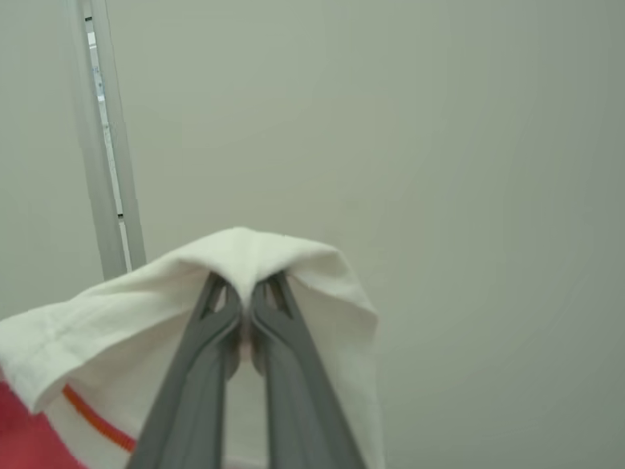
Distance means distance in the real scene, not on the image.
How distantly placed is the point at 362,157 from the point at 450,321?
0.28 meters

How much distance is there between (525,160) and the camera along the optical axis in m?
0.63

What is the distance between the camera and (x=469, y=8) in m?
0.60

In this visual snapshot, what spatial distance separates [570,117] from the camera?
2.045ft

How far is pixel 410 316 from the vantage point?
653 millimetres

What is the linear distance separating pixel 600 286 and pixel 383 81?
16.79 inches

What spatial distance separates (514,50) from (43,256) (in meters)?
0.81

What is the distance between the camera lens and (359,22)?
0.60 m

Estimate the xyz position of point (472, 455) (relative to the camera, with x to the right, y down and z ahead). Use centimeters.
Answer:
(24.4, 34.1, 66.5)

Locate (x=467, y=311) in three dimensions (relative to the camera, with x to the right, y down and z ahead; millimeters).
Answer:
(228, 116, 651)

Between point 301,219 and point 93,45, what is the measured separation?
1.475ft

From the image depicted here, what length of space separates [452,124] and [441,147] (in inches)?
1.40

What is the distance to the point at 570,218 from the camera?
2.093 feet

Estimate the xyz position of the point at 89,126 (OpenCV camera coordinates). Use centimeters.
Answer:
(-36.4, -17.9, 60.2)

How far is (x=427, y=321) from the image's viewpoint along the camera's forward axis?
0.65 metres

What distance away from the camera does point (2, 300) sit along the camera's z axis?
0.63 metres

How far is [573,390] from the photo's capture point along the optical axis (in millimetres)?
654

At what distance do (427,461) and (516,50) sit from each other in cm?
62.6
